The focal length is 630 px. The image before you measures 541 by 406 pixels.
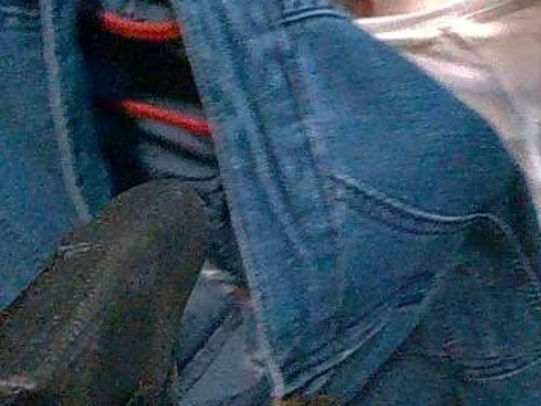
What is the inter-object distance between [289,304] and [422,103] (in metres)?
0.077

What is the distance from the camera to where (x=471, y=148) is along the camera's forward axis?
0.199 m

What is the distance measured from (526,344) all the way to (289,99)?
18.2 centimetres

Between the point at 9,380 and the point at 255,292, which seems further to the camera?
the point at 255,292

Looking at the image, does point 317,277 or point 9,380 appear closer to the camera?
point 9,380

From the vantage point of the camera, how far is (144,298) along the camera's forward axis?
77 millimetres

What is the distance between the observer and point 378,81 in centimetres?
18.9

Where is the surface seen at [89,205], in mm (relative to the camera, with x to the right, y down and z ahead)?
(-62, 1, 226)

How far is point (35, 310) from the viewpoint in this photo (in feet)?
0.226

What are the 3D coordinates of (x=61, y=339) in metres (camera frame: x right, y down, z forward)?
(-0.020, 0.013, 0.065)

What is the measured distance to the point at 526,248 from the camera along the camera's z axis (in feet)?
0.809

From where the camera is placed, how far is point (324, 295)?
0.201 m

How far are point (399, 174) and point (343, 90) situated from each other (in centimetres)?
3.2

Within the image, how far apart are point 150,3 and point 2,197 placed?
0.106 metres

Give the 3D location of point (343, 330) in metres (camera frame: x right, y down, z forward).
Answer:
(0.025, 0.043, 0.210)

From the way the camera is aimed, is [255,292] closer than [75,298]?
No

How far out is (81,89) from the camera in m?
0.216

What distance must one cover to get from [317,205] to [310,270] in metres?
0.021

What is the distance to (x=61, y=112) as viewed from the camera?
21.4 centimetres

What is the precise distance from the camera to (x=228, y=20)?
0.188m

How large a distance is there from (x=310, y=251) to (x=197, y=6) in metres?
0.083
